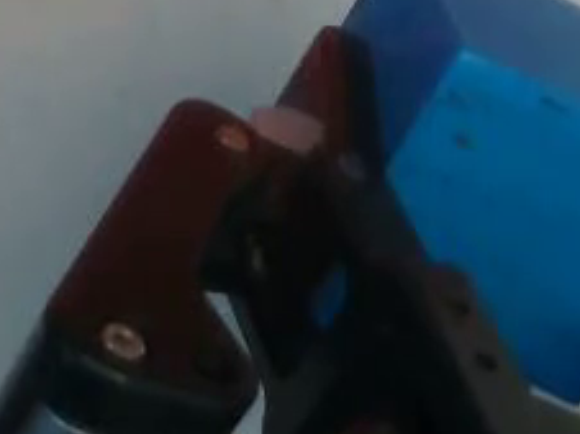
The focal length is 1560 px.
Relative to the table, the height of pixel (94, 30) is 0.0 inches.
